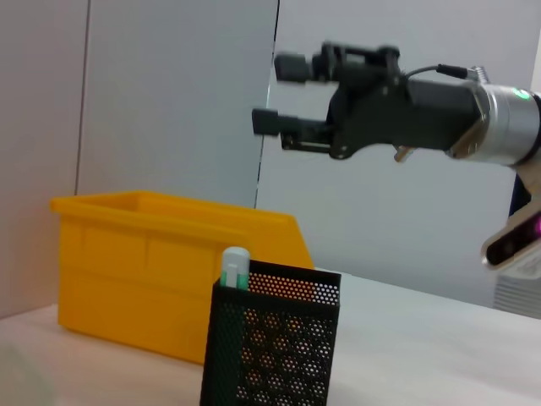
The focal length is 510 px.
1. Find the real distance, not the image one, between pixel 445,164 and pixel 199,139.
382 mm
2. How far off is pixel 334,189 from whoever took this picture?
864 mm
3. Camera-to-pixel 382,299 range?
692 mm
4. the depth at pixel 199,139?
726 mm
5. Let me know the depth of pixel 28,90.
471 mm
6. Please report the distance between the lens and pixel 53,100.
497 mm
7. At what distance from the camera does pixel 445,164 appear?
806 mm
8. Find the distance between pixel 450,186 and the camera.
807 mm
